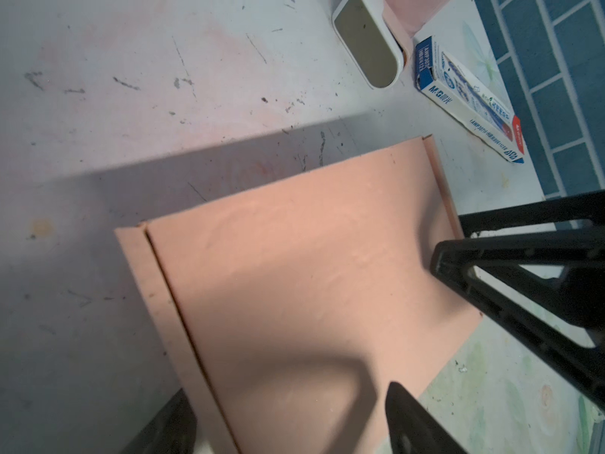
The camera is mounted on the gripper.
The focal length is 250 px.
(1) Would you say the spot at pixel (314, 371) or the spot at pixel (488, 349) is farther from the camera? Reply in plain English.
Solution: Out of the spot at pixel (314, 371) and the spot at pixel (488, 349), the one further from the camera is the spot at pixel (488, 349).
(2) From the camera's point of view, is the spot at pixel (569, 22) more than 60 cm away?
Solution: no
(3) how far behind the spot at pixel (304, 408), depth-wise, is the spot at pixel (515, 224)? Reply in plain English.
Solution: The depth of the spot at pixel (515, 224) exceeds that of the spot at pixel (304, 408) by 5.9 cm.
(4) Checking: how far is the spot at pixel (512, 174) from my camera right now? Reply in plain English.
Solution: In this image, the depth of the spot at pixel (512, 174) is roughly 34.9 cm.
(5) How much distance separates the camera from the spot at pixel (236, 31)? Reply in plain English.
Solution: Looking through the camera, the spot at pixel (236, 31) is about 15.7 cm away.
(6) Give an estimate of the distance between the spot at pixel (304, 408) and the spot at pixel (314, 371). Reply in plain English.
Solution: The direct distance between the spot at pixel (304, 408) and the spot at pixel (314, 371) works out to 1.1 cm.
